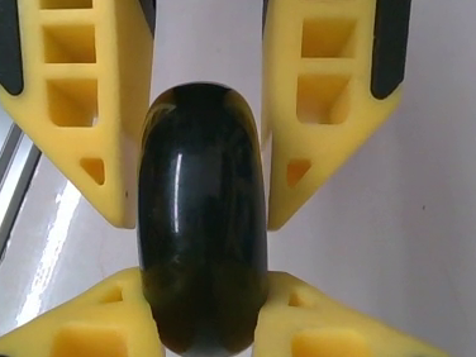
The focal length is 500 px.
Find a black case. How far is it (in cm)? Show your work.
Pixel: (203, 225)
Opposite edges: (137, 224), (264, 219)
Size in pixels = sqrt((264 - 137)^2 + (224 - 219)^2) = 127 px
Actual size ≈ 2.0 cm
Depth = focal length * actual size / size in pixels = 500 * 2.0 / 127 = 7.9 cm
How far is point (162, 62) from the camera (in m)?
0.35
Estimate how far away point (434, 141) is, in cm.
32.0
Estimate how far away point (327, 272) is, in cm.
27.7
